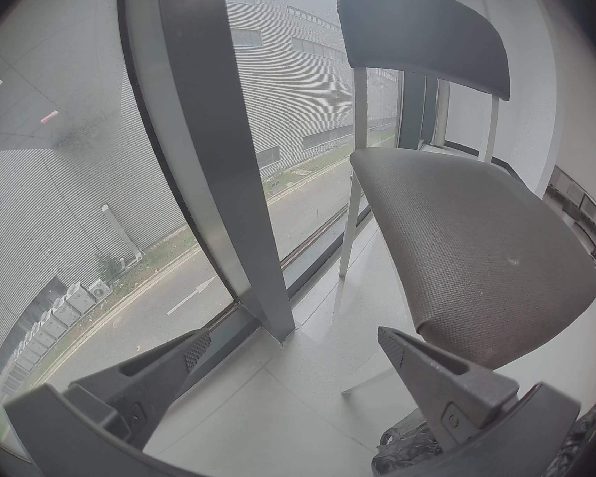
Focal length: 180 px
Looking through the camera, point (201, 236) is about 337 millimeters away.
Looking through the camera, point (360, 301) is about 547 millimeters away.
Looking through the camera, point (425, 295) is about 94 millimeters away.
Looking through the camera, point (235, 242) is about 217 millimeters away.
Looking through the camera, point (124, 264) is about 236 millimeters away.
Looking through the camera, point (411, 146) is about 1191 millimeters away.
The segment joining point (411, 146) and point (360, 301) has a length of 1316 millimeters.
The actual distance between point (201, 236) and point (235, 242) is close to 169 millimeters.
